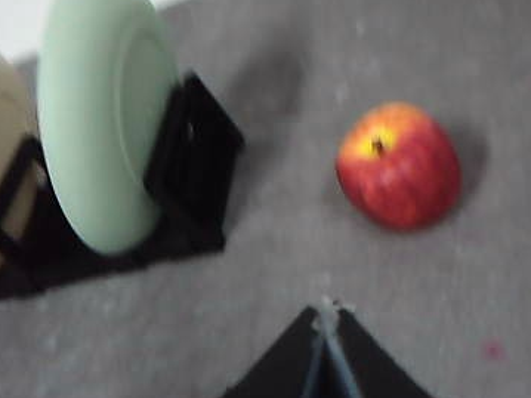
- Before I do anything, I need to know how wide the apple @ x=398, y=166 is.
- 77 mm
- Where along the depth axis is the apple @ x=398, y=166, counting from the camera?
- 375 mm
